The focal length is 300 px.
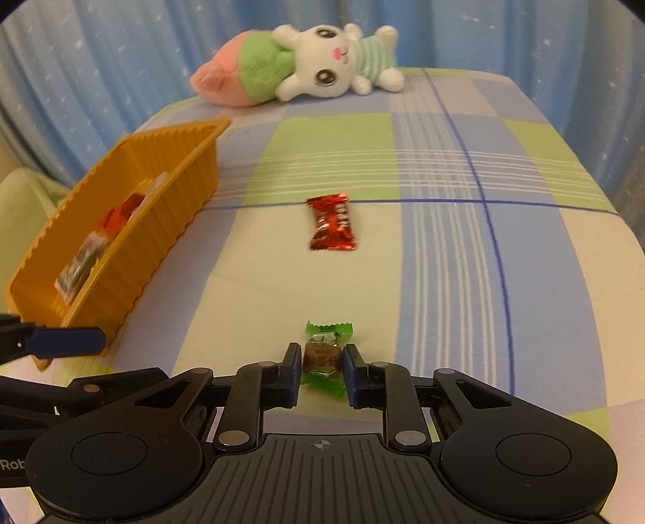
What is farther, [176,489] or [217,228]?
[217,228]

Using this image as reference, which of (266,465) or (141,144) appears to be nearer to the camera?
(266,465)

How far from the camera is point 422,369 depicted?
0.525 feet

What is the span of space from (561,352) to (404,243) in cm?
13.7

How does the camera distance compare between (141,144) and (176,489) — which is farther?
(141,144)

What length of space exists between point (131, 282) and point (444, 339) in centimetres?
23.9

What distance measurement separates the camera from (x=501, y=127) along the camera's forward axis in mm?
285

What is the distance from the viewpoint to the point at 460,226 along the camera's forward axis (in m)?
0.212

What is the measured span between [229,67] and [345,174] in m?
0.268

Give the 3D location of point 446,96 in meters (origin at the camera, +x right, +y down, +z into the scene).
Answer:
(0.180, -0.263, 0.350)

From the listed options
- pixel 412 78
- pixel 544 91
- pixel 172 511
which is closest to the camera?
pixel 172 511

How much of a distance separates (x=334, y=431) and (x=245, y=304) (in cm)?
10.7

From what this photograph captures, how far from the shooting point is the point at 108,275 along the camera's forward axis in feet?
0.600

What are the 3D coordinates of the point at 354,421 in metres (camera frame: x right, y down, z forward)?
(0.018, 0.078, 0.151)

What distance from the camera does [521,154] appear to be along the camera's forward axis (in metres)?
0.250

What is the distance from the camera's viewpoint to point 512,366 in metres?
0.147

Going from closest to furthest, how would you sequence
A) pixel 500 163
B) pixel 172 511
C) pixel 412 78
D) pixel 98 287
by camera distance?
1. pixel 172 511
2. pixel 98 287
3. pixel 500 163
4. pixel 412 78

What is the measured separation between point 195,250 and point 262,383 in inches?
7.84

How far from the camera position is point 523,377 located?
141mm

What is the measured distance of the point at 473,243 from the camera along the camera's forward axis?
20.1 cm

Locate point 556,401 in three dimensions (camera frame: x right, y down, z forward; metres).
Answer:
(0.138, 0.072, 0.126)

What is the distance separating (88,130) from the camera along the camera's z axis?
0.757 metres

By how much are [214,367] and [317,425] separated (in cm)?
7.8
